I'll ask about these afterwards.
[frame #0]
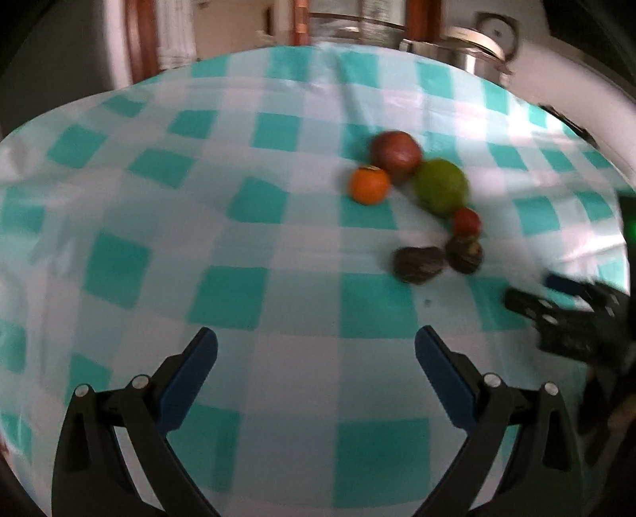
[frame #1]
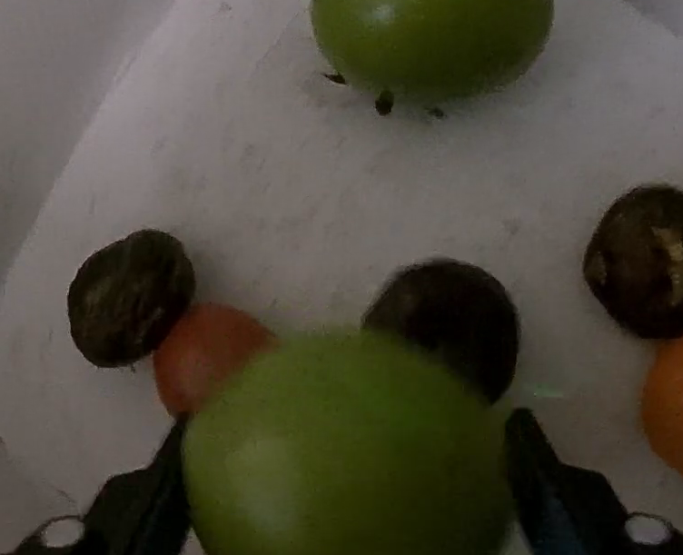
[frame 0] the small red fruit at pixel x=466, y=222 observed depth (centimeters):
20.2
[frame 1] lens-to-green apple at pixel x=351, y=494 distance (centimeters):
7.0
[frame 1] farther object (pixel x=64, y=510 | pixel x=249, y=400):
pixel x=64, y=510
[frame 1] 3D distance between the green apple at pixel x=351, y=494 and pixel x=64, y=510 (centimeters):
13.6
